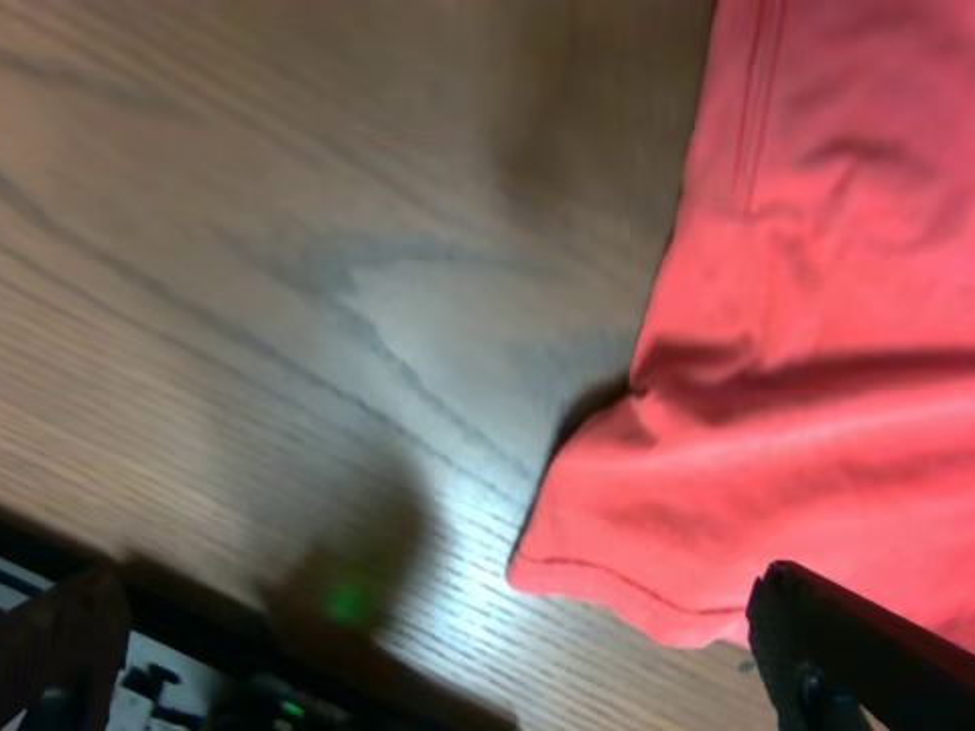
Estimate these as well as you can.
(1) Ignoring left-right and up-down, how far ahead of the fingers along the gripper's axis is the shirt at (884, 264) (cm)? Number only.
Solution: 13.3
(2) Do I correct left or right to get aligned with the shirt at (884, 264)?
Solution: right
(3) Give the vertical distance between the gripper's pointing direction and the shirt at (884, 264) in the hand-mounted camera view. (Unit: cm) Number only. Use signs: + is up.
Solution: +0.9
